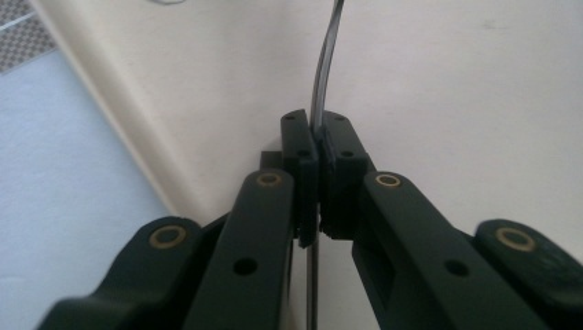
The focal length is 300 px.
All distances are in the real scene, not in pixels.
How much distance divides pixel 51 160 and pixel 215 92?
63 millimetres

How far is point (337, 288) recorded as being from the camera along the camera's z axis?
0.416ft

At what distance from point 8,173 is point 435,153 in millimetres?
165

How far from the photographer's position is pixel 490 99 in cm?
13.4

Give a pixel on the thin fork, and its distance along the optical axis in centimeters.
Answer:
[326, 57], 11.5 centimeters

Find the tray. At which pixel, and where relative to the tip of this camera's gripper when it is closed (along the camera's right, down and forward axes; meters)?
(446, 83), offset (0.063, -0.031, 0.022)

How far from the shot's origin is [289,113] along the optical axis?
0.380 feet

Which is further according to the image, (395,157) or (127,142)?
(395,157)

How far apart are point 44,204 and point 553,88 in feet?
0.72

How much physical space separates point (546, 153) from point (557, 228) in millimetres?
39

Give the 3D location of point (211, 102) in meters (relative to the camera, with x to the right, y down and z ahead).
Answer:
(-0.030, -0.024, 0.112)

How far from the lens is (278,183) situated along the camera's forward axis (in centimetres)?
7.9

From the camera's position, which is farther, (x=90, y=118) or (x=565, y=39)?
(x=565, y=39)

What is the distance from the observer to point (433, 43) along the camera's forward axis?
12.7 centimetres

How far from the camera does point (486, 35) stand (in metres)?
0.13

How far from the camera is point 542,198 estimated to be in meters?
0.14

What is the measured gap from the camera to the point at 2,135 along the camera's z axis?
103 millimetres

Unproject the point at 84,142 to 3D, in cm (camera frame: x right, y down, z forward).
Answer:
(-7.5, -0.8, 10.8)
